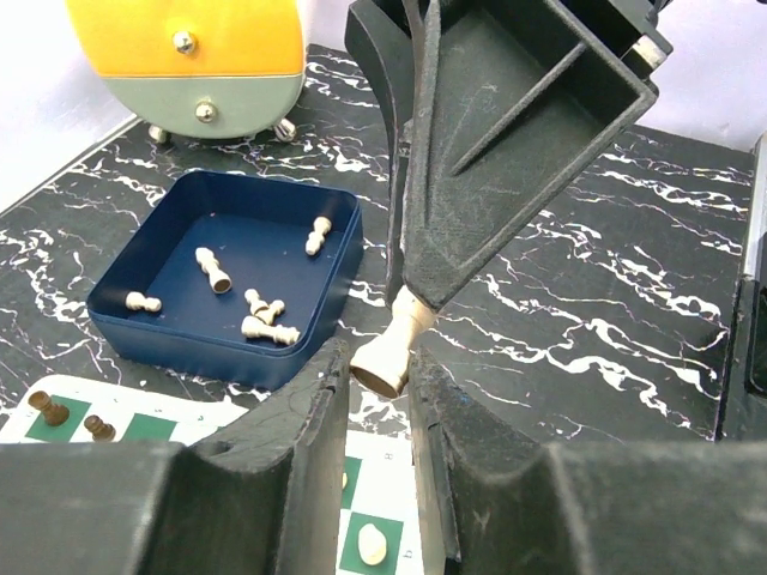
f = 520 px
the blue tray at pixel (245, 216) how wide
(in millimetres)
195 millimetres
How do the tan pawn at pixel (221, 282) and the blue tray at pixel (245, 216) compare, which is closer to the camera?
the tan pawn
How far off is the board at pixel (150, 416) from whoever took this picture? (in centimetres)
39.7 centimetres
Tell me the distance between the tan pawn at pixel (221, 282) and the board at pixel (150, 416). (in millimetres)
130 millimetres
